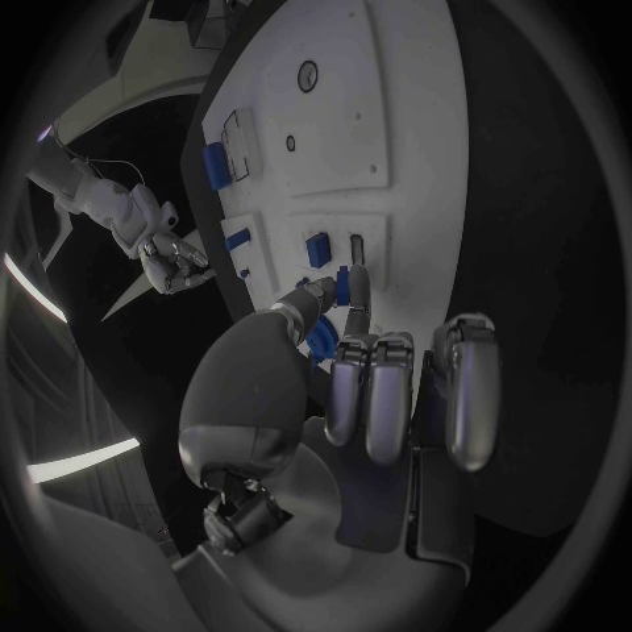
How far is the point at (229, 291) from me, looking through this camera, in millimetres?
579
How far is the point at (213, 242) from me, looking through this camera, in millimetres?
483
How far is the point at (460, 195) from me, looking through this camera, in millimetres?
78
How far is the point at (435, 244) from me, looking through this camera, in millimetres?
104
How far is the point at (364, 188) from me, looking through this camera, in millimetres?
122
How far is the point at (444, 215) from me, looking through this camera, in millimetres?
91
